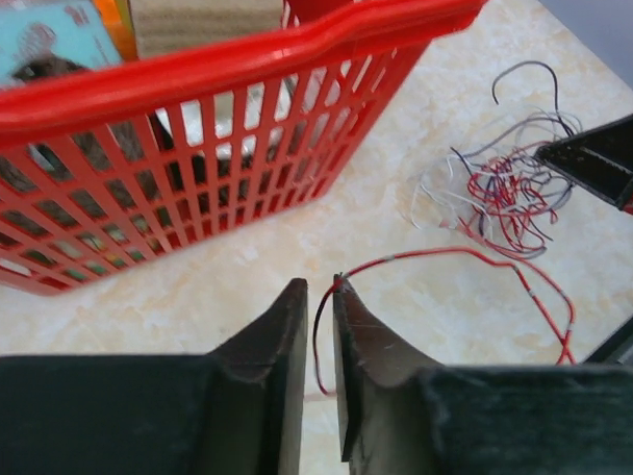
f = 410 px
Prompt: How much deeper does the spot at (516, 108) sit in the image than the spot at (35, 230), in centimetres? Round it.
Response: about 27 cm

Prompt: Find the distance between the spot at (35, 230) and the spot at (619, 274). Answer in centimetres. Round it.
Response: about 51 cm

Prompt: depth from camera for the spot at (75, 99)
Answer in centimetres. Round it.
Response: about 12 cm

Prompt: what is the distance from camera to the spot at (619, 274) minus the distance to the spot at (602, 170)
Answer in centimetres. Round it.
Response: about 12 cm

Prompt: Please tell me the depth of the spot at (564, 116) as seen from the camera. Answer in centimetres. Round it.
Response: about 50 cm

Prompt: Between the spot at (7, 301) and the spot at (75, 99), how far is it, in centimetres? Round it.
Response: about 27 cm

